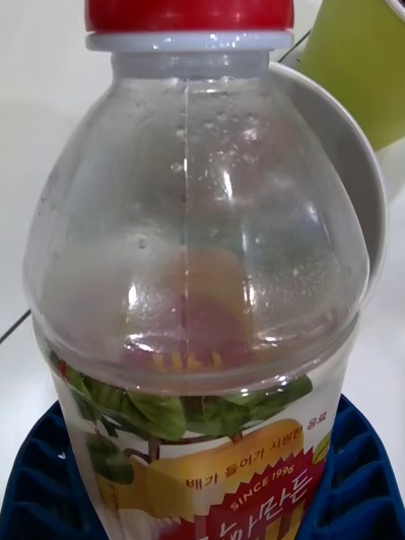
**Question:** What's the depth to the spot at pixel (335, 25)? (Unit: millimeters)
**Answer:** The depth is 333 millimeters.

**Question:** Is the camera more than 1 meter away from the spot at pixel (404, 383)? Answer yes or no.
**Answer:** no

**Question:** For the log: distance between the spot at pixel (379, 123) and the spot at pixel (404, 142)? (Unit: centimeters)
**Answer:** Close to 12.8 centimeters.

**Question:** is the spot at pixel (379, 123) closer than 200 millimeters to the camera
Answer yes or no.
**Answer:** no

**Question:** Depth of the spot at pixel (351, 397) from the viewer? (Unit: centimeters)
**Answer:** Its depth is about 46.5 centimeters.

